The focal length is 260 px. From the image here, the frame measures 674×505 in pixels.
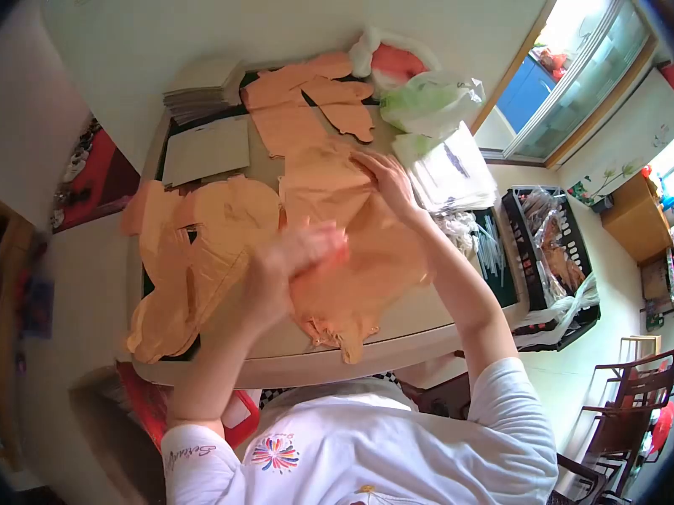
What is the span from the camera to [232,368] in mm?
279

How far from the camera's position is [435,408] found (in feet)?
2.299

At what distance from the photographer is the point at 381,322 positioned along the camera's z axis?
448 mm

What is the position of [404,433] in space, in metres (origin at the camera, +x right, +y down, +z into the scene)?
(0.090, 0.236, 0.269)

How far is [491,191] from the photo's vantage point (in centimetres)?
56.6

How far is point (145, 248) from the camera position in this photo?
454 millimetres

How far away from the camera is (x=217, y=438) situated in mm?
236

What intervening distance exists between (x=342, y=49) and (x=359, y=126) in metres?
0.425

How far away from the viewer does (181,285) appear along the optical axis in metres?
0.445

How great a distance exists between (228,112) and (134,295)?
50.6 cm

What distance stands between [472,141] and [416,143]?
256 mm

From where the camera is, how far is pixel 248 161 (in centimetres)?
53.2

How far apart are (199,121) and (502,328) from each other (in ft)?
2.593

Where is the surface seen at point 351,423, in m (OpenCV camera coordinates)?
(0.023, 0.246, 0.314)

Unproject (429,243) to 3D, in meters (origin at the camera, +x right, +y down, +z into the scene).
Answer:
(0.141, -0.013, 0.377)

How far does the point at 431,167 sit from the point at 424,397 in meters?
0.726

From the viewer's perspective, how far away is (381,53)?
0.648 meters

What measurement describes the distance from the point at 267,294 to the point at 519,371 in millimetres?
301
